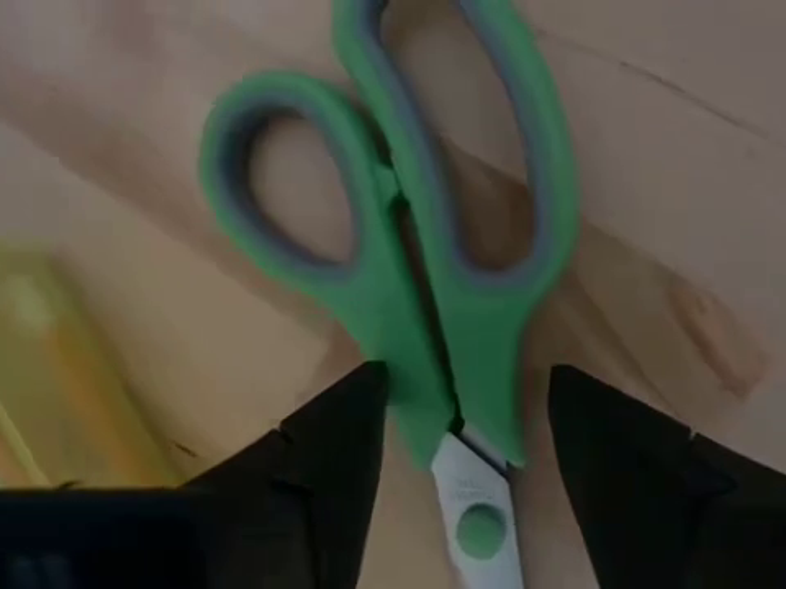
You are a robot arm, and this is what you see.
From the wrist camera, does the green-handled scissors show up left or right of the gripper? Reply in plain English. Left for the green-handled scissors.
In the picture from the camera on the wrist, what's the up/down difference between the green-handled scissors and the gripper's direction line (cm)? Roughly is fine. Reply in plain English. 2 centimetres up relative to the gripper axis.
